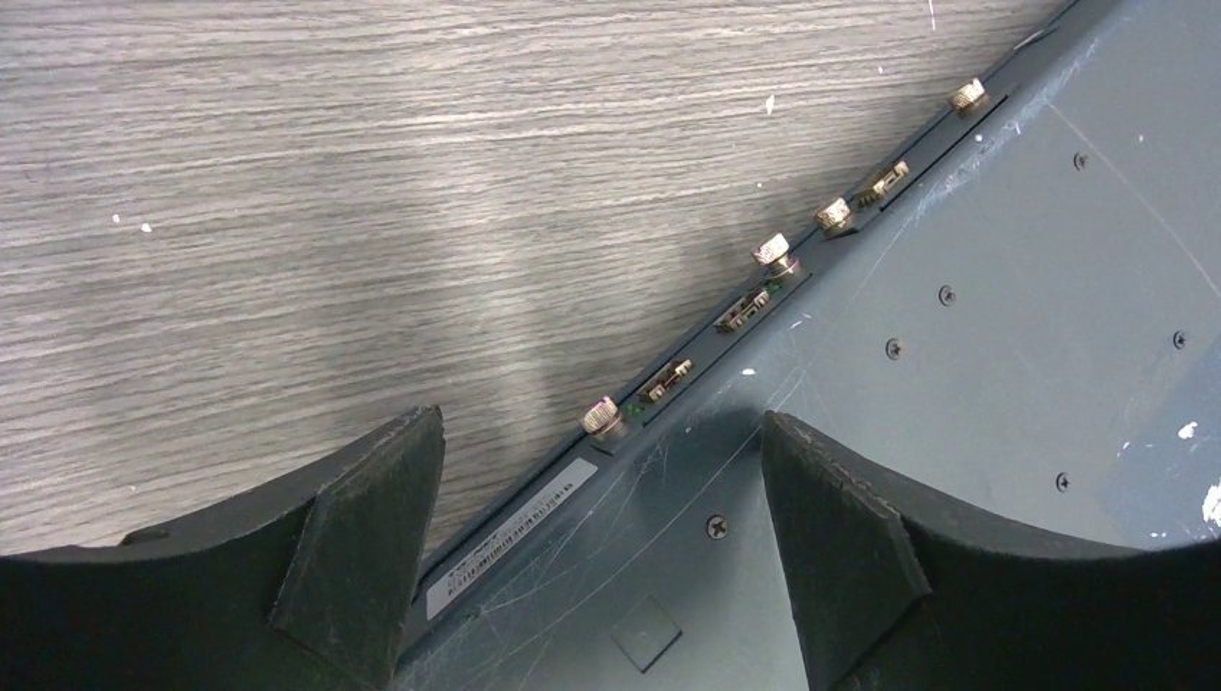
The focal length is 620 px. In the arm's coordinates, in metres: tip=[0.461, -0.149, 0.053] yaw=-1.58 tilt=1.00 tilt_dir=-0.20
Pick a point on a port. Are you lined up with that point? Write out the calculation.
Port: at (676, 370)
Where the gripper would land if lowered straight down: (593, 423)
Offset right in the image ≈ 0.023 m
Offset up in the image ≈ 0.014 m
Image right, in the arm's axes = (cos(yaw), sin(yaw)) = (cos(-1.58), sin(-1.58)) = (-0.009, -1.000)
Image up, in the arm's axes = (-sin(yaw), cos(yaw)) = (1.000, -0.009)
Move = offset right * image right + offset up * image up = 0.023 * (-0.009, -1.000) + 0.014 * (1.000, -0.009) = (0.014, -0.023) m
Target = tip + move = (0.461, -0.149) + (0.014, -0.023) = (0.475, -0.172) m
Length of the move = sqrt(0.014^2 + (-0.023)^2) = 0.027 m
Lined up (within 0.02 m)? 0.027 >= 0.02, so no
